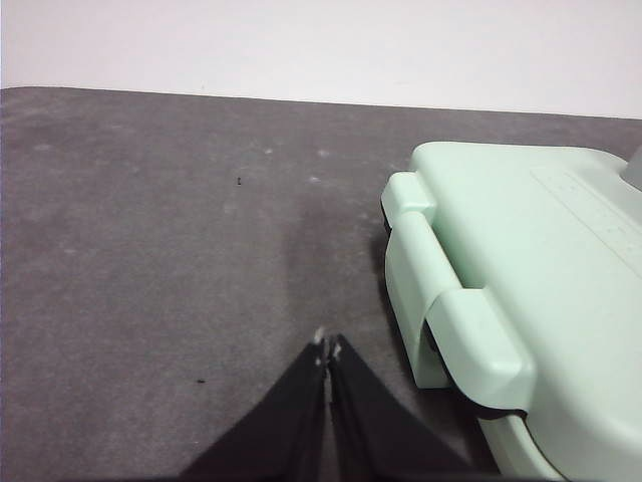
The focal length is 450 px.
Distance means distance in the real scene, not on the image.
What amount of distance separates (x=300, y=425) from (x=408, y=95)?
694 millimetres

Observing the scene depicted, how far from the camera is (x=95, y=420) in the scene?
229 millimetres

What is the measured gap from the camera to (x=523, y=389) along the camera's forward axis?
0.564ft

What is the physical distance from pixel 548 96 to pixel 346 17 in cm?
34.9

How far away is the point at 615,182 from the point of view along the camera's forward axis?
30.2 cm

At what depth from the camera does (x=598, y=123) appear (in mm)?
707

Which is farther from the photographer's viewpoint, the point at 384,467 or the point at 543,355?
the point at 543,355

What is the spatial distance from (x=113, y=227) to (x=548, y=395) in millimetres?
329

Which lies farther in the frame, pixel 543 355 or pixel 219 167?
pixel 219 167

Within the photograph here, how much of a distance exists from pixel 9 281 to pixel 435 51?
0.610 metres

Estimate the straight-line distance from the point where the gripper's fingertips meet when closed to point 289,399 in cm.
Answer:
3.7

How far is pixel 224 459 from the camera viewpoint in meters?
0.070

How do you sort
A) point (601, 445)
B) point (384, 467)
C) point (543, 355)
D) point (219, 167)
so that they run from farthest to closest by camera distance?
point (219, 167)
point (543, 355)
point (601, 445)
point (384, 467)

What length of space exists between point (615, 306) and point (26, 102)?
67.6cm

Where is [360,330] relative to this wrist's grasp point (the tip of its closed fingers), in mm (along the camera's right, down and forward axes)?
(20, 28, 172)

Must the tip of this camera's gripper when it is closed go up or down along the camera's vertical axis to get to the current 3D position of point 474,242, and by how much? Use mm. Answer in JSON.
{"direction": "up", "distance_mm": 29}

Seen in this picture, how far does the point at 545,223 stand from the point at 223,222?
250 mm

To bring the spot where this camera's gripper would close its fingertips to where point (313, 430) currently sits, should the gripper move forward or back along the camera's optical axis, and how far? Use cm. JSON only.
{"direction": "back", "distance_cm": 2.7}

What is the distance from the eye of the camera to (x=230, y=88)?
0.675 m

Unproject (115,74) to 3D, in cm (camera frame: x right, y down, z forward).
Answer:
(-30.1, -23.6, 64.9)

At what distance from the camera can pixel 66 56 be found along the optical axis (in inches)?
24.71

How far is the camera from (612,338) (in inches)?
6.94

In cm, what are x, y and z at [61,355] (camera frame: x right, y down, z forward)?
(-15.1, 6.5, 25.9)

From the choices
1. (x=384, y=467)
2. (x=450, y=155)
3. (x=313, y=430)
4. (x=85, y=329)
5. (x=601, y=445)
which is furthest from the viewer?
(x=450, y=155)

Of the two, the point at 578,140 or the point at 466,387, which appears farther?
the point at 578,140

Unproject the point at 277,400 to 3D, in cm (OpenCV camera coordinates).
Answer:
(-1.0, 3.0, 8.7)

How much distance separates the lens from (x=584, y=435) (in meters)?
0.150
